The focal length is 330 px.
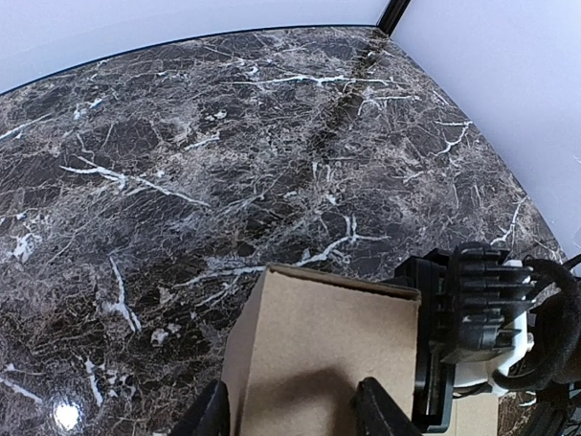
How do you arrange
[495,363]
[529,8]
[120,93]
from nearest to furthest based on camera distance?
1. [495,363]
2. [120,93]
3. [529,8]

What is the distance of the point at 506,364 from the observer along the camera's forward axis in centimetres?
9.3

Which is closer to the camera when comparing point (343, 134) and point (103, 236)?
point (103, 236)

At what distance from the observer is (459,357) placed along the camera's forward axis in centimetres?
9.6

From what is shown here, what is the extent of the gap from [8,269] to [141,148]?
7.37 inches

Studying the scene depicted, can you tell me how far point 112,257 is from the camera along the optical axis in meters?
0.262

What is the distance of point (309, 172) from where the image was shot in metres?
0.367

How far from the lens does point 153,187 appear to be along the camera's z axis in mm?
305

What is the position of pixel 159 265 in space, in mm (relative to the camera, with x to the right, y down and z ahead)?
(-115, 42, 271)

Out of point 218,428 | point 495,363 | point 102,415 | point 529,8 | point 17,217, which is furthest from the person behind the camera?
point 529,8

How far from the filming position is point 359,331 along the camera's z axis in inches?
4.40

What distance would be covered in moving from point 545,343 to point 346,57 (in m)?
0.518

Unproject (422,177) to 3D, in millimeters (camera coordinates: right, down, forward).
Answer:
(179, -54, 418)

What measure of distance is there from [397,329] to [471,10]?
685 millimetres

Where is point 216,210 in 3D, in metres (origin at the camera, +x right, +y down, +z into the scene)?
(-0.071, -0.007, 0.313)

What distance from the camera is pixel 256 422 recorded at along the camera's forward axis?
0.289ft

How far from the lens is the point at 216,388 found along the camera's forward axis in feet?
0.269

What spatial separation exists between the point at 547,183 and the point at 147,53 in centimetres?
72.4

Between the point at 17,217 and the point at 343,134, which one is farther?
the point at 343,134

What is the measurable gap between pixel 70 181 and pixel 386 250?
1.120ft

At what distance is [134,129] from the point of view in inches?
13.01

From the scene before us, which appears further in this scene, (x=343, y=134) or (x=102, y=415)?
(x=343, y=134)

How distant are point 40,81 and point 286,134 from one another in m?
0.346
